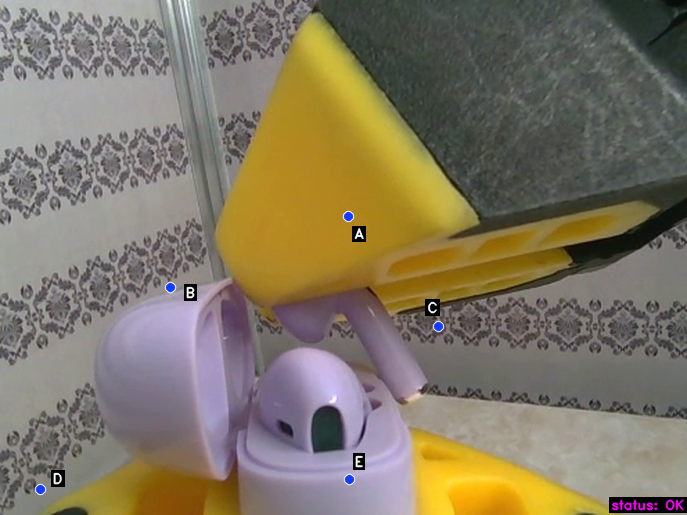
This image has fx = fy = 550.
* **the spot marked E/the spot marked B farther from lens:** the spot marked B
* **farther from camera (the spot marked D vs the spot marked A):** the spot marked D
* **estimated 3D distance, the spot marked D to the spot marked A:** 62.3 centimetres
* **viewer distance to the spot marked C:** 73.8 centimetres
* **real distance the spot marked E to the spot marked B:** 72.0 centimetres
